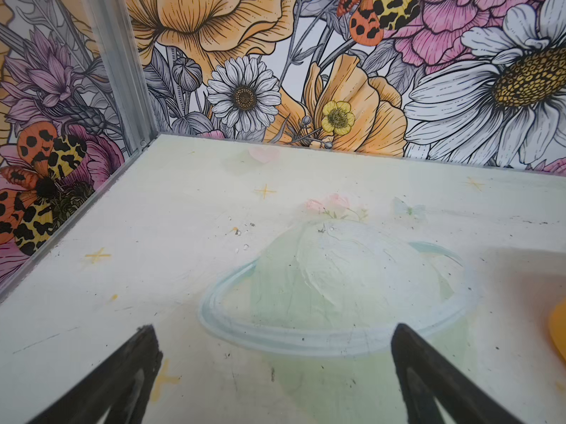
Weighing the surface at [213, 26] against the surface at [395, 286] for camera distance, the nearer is the surface at [395, 286].
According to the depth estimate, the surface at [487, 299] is 24 cm from the camera.
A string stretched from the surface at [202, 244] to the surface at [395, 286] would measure 21 cm.
